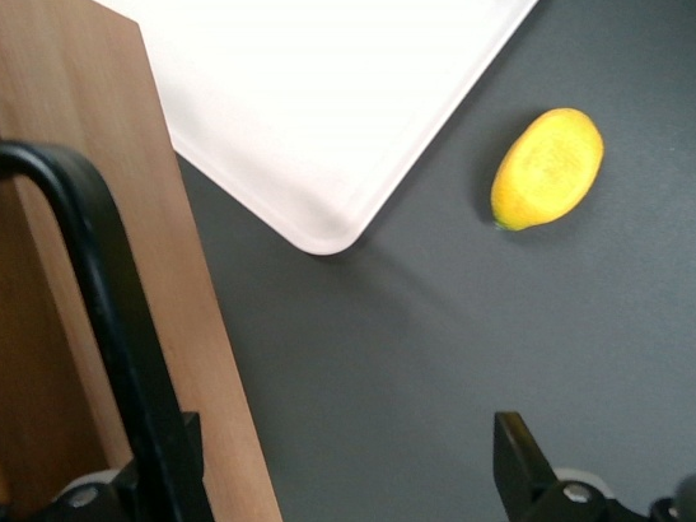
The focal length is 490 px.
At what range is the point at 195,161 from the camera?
1.250ft

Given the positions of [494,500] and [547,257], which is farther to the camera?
[494,500]

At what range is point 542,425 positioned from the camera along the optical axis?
0.37 metres

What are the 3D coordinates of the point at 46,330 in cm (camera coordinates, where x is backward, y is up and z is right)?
(-14.1, -1.9, -8.4)

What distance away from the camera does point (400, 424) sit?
391 mm

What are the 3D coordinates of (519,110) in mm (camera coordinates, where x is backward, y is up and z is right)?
(-329, 104, 118)

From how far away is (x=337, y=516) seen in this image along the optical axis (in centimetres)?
41.8

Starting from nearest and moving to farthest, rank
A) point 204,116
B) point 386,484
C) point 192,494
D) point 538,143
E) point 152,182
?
point 192,494, point 152,182, point 538,143, point 204,116, point 386,484

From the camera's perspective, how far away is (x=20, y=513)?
0.12 metres

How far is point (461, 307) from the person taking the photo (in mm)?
363

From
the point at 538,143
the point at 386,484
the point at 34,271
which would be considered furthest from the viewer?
the point at 386,484

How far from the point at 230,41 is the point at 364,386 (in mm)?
279

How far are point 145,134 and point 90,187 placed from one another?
0.331 feet

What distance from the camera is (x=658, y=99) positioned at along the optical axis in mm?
310

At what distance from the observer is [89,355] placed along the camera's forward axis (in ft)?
0.50

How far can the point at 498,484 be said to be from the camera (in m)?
0.13

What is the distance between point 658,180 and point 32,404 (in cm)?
36.0

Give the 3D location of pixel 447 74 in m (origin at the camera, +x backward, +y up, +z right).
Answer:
(-0.333, 0.129, 0.069)

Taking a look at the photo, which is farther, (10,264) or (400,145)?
(400,145)

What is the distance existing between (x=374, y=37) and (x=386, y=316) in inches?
7.96

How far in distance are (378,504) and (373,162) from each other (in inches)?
11.00

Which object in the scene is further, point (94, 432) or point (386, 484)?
point (386, 484)

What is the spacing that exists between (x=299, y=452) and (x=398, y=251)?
19.1cm
